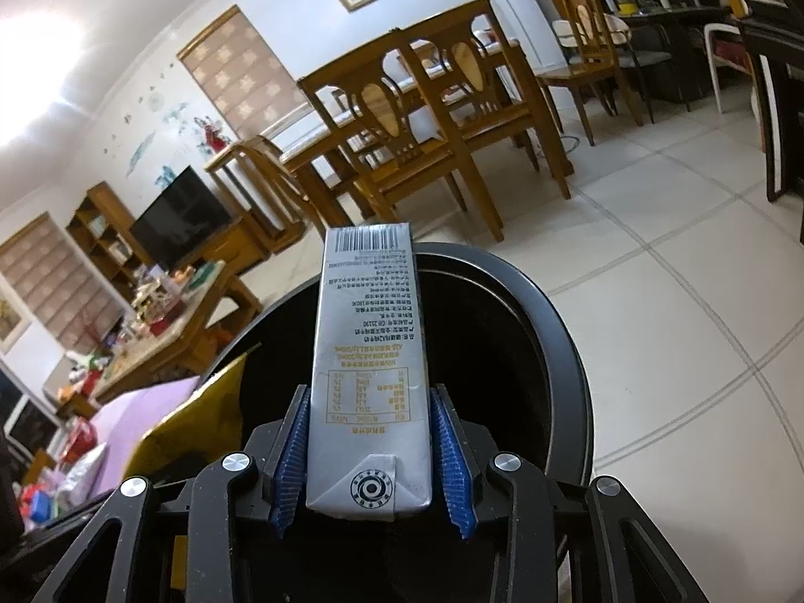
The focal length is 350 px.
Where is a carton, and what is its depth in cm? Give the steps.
Pixel: (369, 365)
Opposite edges: (312, 372), (426, 372)
Apparent size = 426 - 312 = 114 px
Real size ≈ 3.8 cm
Distance from the camera = focal length · real size / apparent size = 350 · 3.8 / 114 = 11.7 cm
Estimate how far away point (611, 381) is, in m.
0.769
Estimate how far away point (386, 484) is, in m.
0.095
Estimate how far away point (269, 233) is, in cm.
339.2
